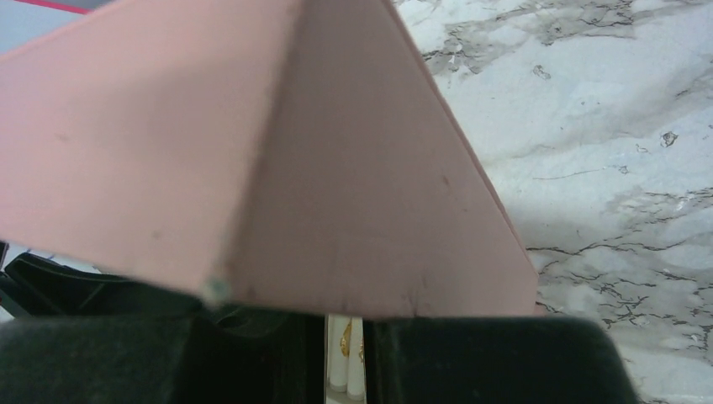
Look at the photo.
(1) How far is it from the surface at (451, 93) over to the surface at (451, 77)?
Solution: Approx. 1.1 centimetres
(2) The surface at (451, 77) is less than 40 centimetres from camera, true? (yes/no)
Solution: Yes
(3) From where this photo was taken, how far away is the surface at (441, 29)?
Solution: Approx. 26.8 centimetres
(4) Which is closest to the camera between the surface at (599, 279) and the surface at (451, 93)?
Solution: The surface at (599, 279)
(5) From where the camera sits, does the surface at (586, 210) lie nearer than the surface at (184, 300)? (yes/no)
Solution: No
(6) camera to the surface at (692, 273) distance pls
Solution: Approx. 18.9 centimetres
